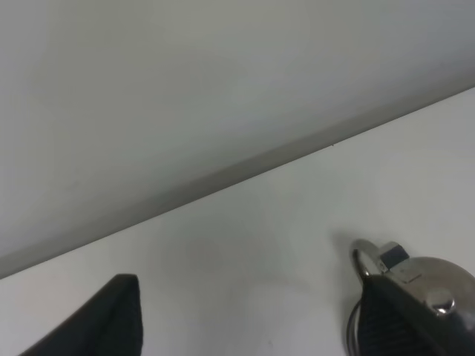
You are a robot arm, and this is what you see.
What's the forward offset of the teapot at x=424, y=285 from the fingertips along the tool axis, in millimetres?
Estimated 142 millimetres.
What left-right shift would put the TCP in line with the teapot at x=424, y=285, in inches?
For the teapot at x=424, y=285: 4.6 inches to the right.
